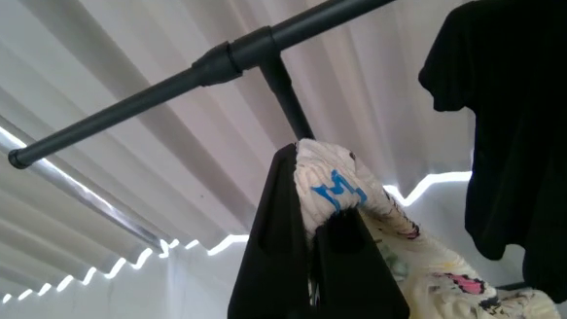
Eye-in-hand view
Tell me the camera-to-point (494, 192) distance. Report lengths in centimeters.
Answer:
That's 61.4 centimeters.
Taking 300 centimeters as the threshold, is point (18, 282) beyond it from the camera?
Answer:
no
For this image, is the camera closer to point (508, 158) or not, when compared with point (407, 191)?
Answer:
yes
